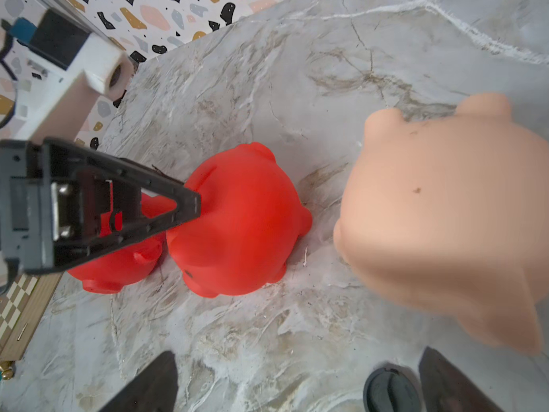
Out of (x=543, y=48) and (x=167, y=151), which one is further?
(x=167, y=151)

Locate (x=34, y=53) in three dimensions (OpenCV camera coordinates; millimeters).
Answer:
(-149, -89, 185)

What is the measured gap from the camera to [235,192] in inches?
7.55

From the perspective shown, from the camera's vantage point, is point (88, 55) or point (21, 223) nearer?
point (21, 223)

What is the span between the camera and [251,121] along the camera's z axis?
37.7cm

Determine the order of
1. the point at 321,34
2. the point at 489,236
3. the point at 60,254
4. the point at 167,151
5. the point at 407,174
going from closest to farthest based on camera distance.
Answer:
the point at 489,236 → the point at 407,174 → the point at 60,254 → the point at 321,34 → the point at 167,151

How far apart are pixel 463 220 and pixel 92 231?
0.190 m

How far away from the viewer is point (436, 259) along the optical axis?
11.0cm

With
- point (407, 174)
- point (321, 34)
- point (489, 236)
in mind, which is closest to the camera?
point (489, 236)

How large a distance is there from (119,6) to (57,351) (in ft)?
2.108

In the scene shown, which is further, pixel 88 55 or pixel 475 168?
pixel 88 55

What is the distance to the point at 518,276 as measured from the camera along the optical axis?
9.2 centimetres

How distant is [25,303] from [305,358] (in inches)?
20.11

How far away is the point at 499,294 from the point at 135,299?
0.389m

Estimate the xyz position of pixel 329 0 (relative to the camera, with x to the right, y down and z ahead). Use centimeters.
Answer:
(8.2, -27.6, 38.7)

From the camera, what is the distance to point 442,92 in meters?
0.233

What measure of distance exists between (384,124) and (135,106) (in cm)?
63.5

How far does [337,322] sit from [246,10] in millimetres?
559

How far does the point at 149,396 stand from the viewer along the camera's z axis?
0.264 feet

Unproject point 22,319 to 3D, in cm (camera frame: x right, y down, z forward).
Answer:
(-40.9, 17.4, 47.6)

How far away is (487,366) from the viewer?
0.148 m

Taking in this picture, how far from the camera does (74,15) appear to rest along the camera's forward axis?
2.225 feet

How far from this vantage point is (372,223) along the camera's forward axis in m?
0.134
